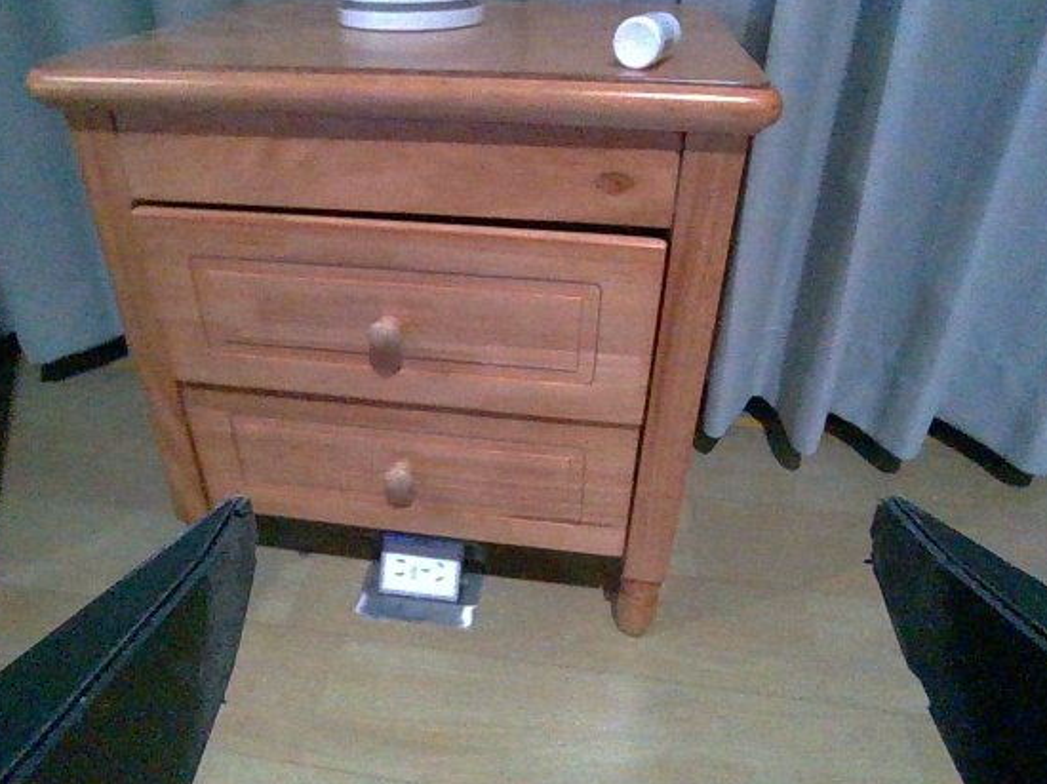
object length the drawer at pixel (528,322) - 14.8 inches
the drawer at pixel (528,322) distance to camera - 21.3 inches
